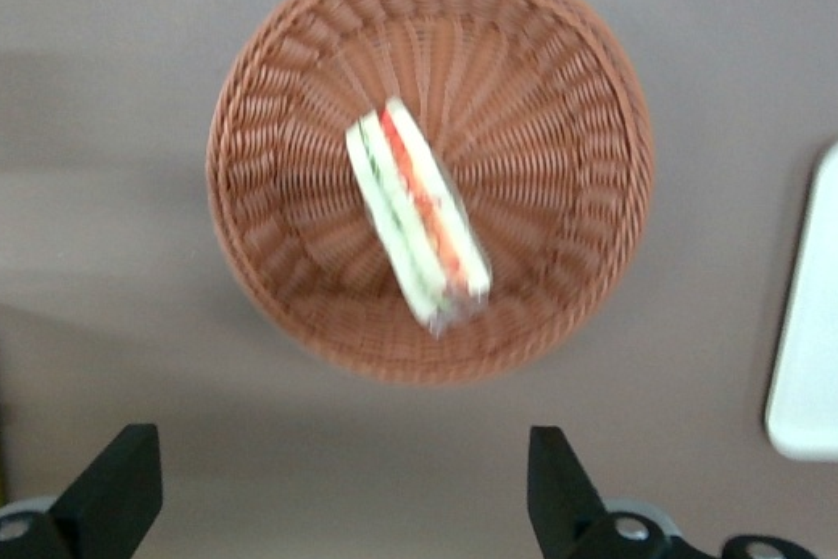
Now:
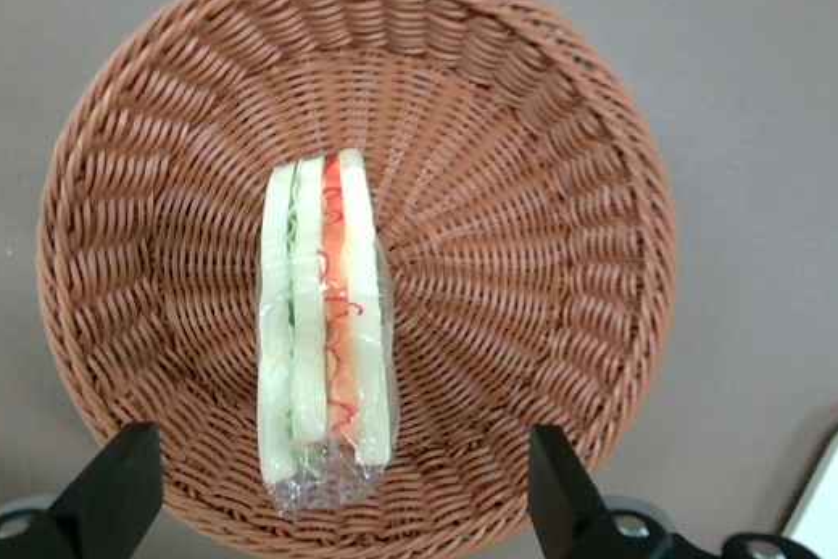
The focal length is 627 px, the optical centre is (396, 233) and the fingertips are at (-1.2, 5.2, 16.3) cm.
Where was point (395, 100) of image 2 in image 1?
[408, 53]
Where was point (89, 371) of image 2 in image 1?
[283, 304]
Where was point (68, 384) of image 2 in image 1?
[271, 319]
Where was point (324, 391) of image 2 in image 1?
[435, 257]
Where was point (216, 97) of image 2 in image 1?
[288, 98]
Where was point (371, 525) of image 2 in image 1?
[496, 336]
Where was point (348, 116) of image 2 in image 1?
[380, 74]
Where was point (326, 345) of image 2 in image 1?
[426, 230]
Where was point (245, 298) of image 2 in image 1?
[358, 225]
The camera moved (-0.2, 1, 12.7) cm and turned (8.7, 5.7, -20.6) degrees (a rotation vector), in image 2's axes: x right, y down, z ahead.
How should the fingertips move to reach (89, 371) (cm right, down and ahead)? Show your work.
In image 1: (283, 304)
Lens distortion: small
Corrected for the turn = (283, 304) rotated by (-8.7, -5.7, 20.6) degrees = (179, 345)
Disparity in x = 179 − 89 = 90 px
Pixels from centre = 179 − 396 = -217 px
Depth = (focal length × move right − pixels from centre × move ahead) ÷ disparity = (627 × (-0.2) − (-217) × 12.7) ÷ 90 = (-125.4 − (-2755.9)) ÷ 90 = 2630.5 ÷ 90 = 29.2 cm
Right of the camera = (x − centre x) × depth ÷ focal length = (89 − 396) × 29.2 ÷ 627 = -14.3 cm
Down from the camera = (y − centre y) × depth ÷ focal length = (371 − 233) × 29.2 ÷ 627 = 6.4 cm
Offset = (right, down, depth) − fingertips = (-14.3, 6.4, 29.2) − (-1.2, 5.2, 16.3) = (-13.1, 1.2, 12.9) cm
Between the fingers? no
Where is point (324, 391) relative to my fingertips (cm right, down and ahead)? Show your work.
In image 1: (435, 257)
Lens distortion: small
Corrected for the turn = (435, 257) rotated by (-8.7, -5.7, 20.6) degrees = (346, 353)
Disparity in y = 353 − 391 = -38 px
Pixels from centre = 353 − 233 = 120 px
Depth = (focal length × move down − pixels from centre × move ahead) ÷ disparity = (627 × 1 − 120 × 12.7) ÷ (-38) = (627 − 1524) ÷ (-38) = -897 ÷ (-38) = 23.6 cm
Right of the camera = (x − centre x) × depth ÷ focal length = (324 − 396) × 23.6 ÷ 627 = -2.7 cm
Down from the camera = (y − centre y) × depth ÷ focal length = (391 − 233) × 23.6 ÷ 627 = 5.9 cm
Offset = (right, down, depth) − fingertips = (-2.7, 5.9, 23.6) − (-1.2, 5.2, 16.3) = (-1.5, 0.7, 7.3) cm
Between the fingers? no
